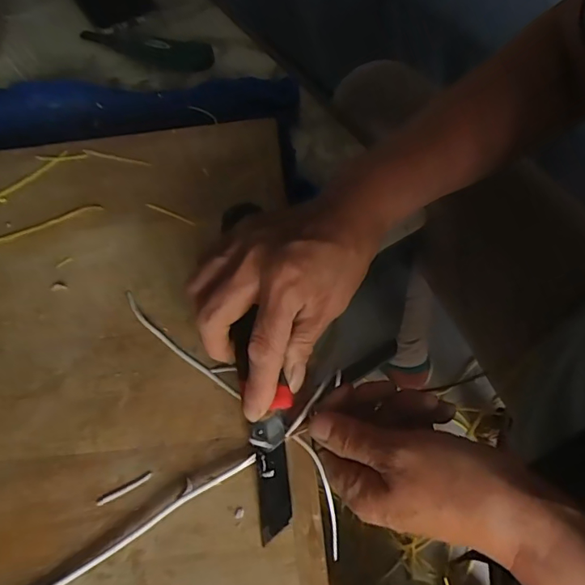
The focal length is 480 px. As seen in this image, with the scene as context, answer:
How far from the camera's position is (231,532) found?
0.837ft

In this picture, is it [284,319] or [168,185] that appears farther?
[168,185]

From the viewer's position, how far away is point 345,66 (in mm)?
854

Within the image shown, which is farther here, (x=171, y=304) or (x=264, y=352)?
(x=171, y=304)

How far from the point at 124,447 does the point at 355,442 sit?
0.439 ft

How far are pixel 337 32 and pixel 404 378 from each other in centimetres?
55.7

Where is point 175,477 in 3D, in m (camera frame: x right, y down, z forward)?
(-0.063, 0.101, 0.272)

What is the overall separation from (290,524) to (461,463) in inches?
3.66

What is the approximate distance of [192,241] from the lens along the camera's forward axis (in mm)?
358

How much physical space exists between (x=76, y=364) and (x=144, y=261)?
0.082 meters

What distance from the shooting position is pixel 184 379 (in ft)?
0.987

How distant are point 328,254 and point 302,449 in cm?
10.9

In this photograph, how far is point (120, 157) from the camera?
0.408 metres

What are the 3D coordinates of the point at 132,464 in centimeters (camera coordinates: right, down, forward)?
(-8.9, 9.6, 27.9)

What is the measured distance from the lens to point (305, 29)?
0.749 metres

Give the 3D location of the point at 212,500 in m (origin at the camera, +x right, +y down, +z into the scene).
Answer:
(-0.042, 0.110, 0.262)

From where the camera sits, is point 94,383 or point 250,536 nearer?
point 250,536

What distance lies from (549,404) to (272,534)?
190mm

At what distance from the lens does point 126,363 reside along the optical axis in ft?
1.018

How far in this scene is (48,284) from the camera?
1.144 feet

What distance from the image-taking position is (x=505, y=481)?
8.58 inches

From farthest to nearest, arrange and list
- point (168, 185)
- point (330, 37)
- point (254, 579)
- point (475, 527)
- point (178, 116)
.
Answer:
point (330, 37), point (178, 116), point (168, 185), point (254, 579), point (475, 527)

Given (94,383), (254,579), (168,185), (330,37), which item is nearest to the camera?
(254,579)
